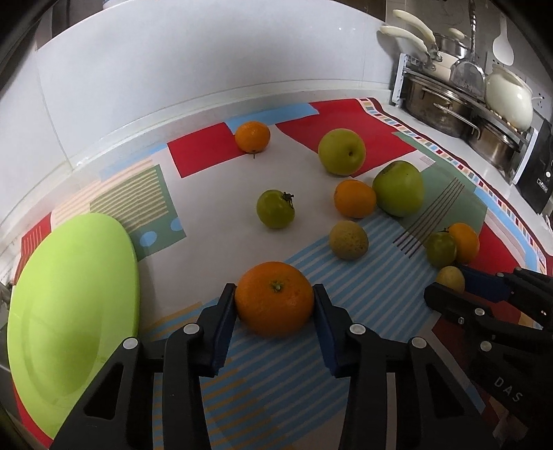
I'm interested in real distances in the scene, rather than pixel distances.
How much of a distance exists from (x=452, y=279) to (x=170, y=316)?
0.641ft

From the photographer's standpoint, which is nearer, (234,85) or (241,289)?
(241,289)

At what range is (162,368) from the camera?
0.062 meters

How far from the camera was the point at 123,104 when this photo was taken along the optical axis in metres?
0.187

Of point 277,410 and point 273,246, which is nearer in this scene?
point 277,410

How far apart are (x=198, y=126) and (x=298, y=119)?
0.499ft

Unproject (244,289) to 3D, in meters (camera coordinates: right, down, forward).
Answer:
(-0.014, 0.027, 0.100)

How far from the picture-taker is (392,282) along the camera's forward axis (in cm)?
13.3

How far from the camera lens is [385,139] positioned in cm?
27.9

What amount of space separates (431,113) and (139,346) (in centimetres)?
63.1

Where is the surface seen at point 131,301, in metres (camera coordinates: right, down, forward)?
(-0.090, 0.042, 0.107)

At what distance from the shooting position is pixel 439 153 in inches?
10.80

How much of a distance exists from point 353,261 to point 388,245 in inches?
1.47

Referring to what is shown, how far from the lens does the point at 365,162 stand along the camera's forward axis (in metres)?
0.230

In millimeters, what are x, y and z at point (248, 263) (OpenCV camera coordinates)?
(-18, 20, 146)

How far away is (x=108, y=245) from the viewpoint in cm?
13.8

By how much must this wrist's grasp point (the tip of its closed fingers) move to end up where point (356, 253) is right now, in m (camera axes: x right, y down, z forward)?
(0.055, -0.023, 0.003)

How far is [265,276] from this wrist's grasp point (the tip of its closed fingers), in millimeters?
32

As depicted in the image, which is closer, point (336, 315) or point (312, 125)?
point (336, 315)

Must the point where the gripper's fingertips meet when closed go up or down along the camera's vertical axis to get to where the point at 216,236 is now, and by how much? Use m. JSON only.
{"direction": "up", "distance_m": 0.034}

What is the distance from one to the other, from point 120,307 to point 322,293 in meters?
0.127

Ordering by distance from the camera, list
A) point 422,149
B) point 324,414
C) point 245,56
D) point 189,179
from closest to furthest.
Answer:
point 324,414
point 189,179
point 245,56
point 422,149

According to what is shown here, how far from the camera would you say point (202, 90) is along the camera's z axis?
24.3cm

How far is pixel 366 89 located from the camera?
1.258 feet

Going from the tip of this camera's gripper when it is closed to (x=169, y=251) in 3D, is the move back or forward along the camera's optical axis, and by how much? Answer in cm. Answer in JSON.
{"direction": "forward", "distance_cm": 2.3}

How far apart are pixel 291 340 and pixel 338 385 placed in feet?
0.130

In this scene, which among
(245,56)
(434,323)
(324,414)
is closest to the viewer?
(324,414)
